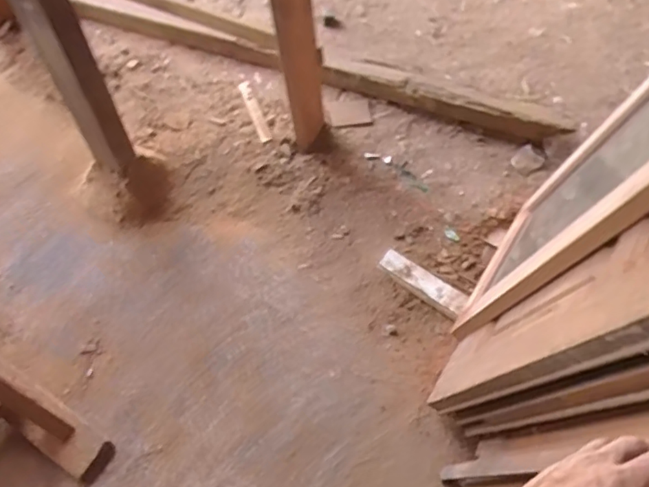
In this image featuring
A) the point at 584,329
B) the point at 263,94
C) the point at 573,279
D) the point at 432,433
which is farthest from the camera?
the point at 263,94

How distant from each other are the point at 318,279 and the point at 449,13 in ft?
4.320

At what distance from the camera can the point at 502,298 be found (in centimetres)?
115.6

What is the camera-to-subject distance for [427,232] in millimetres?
1613

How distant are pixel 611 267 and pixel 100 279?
1.327 metres

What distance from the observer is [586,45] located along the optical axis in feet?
6.660

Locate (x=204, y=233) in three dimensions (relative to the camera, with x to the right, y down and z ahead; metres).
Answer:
(-0.370, -0.031, 1.663)

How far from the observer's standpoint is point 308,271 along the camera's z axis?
1581mm

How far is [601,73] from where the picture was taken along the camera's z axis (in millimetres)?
1928

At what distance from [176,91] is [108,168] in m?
0.421

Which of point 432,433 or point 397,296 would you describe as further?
point 397,296

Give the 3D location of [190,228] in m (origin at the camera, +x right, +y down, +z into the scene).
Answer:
(-0.418, -0.046, 1.676)

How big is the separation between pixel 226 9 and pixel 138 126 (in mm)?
689

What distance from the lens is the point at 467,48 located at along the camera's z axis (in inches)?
80.11

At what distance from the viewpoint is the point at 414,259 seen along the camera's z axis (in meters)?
1.554

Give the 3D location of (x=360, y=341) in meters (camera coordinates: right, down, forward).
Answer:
(0.099, 0.271, 1.487)

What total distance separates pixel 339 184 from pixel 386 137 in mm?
257

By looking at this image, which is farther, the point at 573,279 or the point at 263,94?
the point at 263,94

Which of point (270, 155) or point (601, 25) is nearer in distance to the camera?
point (270, 155)

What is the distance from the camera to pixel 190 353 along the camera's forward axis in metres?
1.463

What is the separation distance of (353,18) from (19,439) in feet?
5.929

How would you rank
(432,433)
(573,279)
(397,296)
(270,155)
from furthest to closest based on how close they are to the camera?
(270,155) > (397,296) > (432,433) > (573,279)

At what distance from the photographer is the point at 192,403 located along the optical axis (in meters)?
1.405
